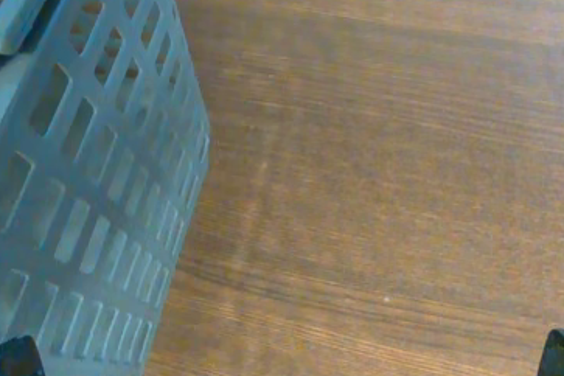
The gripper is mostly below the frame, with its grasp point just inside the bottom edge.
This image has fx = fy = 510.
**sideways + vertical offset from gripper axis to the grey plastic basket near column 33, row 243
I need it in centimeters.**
9.9cm left and 3.2cm down

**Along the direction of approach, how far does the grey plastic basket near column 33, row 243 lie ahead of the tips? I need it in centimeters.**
8.9cm

